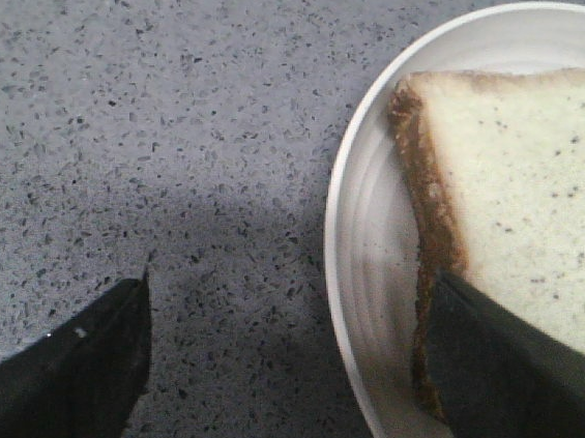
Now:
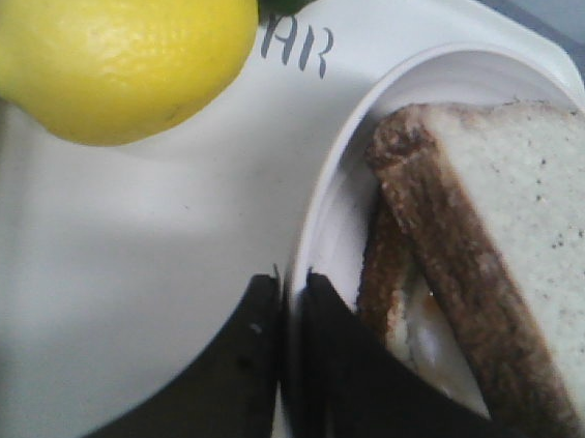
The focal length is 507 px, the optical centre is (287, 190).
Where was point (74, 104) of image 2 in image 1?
out of view
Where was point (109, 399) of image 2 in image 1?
out of view
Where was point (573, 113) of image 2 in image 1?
out of view
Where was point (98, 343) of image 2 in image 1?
out of view
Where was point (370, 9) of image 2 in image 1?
out of view
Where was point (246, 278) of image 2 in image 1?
out of view
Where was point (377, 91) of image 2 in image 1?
moved
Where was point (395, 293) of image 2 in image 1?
out of view
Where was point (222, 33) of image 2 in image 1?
out of view
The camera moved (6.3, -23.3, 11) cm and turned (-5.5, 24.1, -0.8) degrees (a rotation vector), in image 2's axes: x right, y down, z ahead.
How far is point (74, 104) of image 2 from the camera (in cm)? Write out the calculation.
Match in image 1: out of view, so can't triangulate
Estimated depth ≈ 12.2 cm
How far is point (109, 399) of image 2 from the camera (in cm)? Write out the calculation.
Match in image 1: out of view, so can't triangulate
Estimated depth ≈ 14.8 cm
